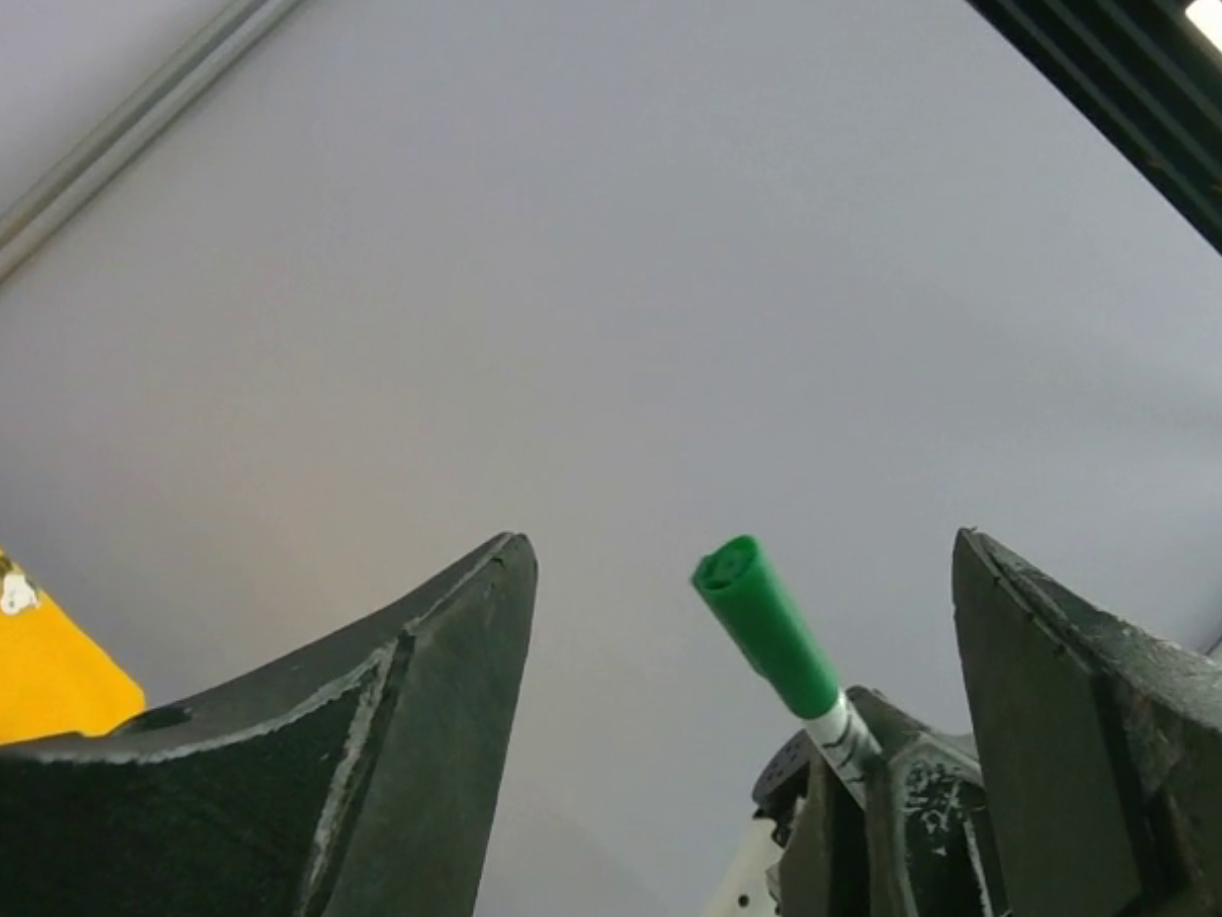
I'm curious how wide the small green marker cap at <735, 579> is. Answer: 0.5in.
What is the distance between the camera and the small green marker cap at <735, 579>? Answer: 5.4in.
